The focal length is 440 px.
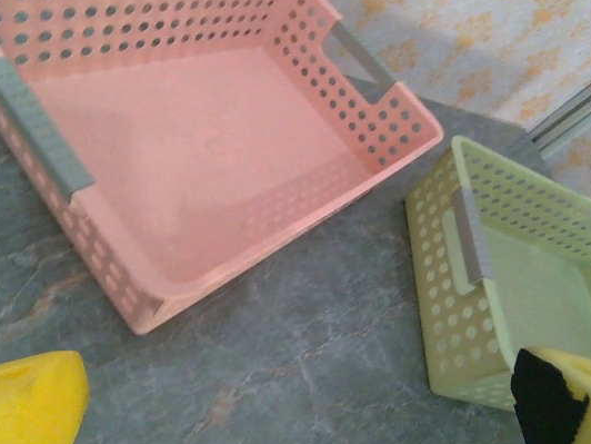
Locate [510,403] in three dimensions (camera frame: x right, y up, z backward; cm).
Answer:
(15.9, -13.4, -32.7)

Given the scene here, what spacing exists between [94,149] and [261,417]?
0.666ft

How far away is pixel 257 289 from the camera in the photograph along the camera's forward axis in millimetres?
301

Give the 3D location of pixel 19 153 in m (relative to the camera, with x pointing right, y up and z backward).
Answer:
(-0.162, 0.040, -0.251)

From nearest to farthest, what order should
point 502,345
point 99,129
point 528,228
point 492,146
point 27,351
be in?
1. point 27,351
2. point 502,345
3. point 99,129
4. point 528,228
5. point 492,146

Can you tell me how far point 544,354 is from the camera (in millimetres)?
84

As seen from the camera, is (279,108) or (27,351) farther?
(279,108)

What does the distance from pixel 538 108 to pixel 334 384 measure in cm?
58.8

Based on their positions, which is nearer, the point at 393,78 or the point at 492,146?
the point at 393,78

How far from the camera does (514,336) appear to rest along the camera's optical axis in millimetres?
405

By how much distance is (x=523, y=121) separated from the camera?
0.693 meters

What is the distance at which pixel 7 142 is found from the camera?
26.2 centimetres

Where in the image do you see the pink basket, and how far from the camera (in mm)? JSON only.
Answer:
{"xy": [197, 130], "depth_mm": 345}

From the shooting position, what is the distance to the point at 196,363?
0.839 feet

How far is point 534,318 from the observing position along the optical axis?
0.434 metres

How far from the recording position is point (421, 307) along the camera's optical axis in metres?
0.358

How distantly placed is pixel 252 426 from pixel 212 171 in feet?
0.584

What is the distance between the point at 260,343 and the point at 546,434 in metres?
0.213
